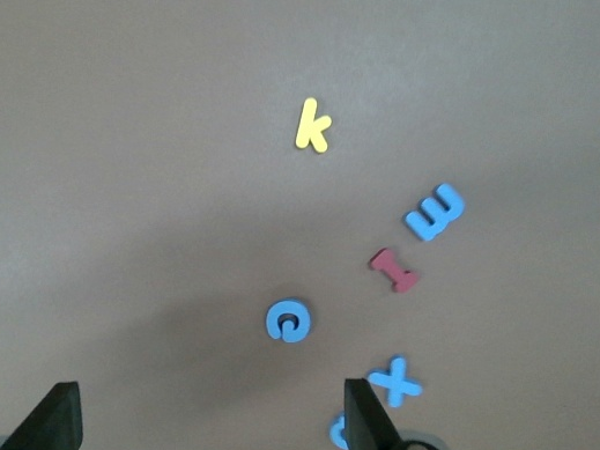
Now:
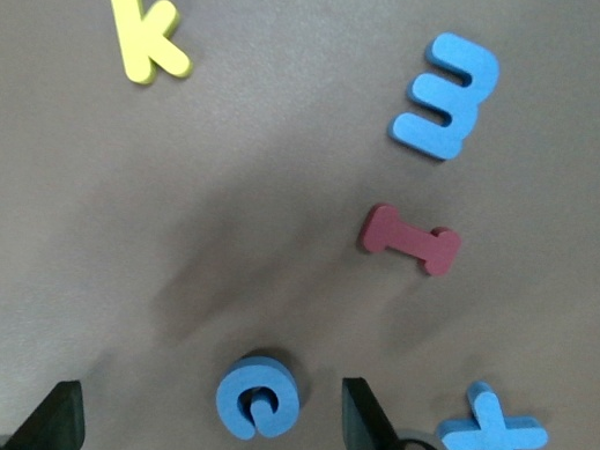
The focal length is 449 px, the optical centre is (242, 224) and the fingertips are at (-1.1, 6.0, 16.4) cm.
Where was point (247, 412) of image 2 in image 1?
[281, 325]
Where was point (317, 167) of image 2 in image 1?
[364, 219]
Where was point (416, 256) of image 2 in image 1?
[393, 279]
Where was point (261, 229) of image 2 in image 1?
[325, 237]
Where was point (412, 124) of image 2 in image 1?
[415, 218]
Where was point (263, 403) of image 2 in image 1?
[290, 323]
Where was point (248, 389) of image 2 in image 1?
[285, 313]
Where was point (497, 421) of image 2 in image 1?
[400, 375]
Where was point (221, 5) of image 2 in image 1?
[351, 127]
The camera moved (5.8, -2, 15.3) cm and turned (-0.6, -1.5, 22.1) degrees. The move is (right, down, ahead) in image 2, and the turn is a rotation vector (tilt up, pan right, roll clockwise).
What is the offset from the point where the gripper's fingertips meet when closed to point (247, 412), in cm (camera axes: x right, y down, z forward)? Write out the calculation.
In image 1: (281, 325)
Lens distortion: small
With the camera's turn undone = (281, 325) rotated by (0.6, 1.5, -22.1) degrees = (327, 296)
Disparity in y = 296 - 412 = -116 px
Pixels from centre = 296 - 224 = 72 px
Depth = (focal length × move down - pixels from centre × move ahead) / disparity = (449 × (-2) - 72 × 15.3) / (-116) = (-898 - 1101.6) / (-116) = -1999.6 / (-116) = 17.2 cm
Right of the camera = (x - centre x) × depth / focal length = (247 - 242) × 17.2 / 449 = 0.2 cm
Down from the camera = (y - centre y) × depth / focal length = (412 - 224) × 17.2 / 449 = 7.2 cm
Offset = (right, down, depth) - fingertips = (0.2, 7.2, 17.2) - (-1.1, 6.0, 16.4) = (1.3, 1.2, 0.8) cm
Between the fingers? maybe
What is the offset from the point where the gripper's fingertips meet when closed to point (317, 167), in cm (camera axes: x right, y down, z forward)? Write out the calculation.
In image 1: (364, 219)
Lens distortion: small
With the camera's turn undone = (364, 219) rotated by (0.6, 1.5, -22.1) degrees = (365, 166)
Disparity in x = 365 - 317 = 48 px
Pixels from centre = 365 - 242 = 123 px
Depth = (focal length × move right - pixels from centre × move ahead) / disparity = (449 × 5.8 - 123 × 15.3) / 48 = (2604.2 - 1881.9) / 48 = 722.3 / 48 = 15.0 cm
Right of the camera = (x - centre x) × depth / focal length = (317 - 242) × 15.0 / 449 = 2.5 cm
Down from the camera = (y - centre y) × depth / focal length = (167 - 224) × 15.0 / 449 = -1.9 cm
Offset = (right, down, depth) - fingertips = (2.5, -1.9, 15.0) - (-1.1, 6.0, 16.4) = (3.6, -7.9, -1.4) cm
Between the fingers? no
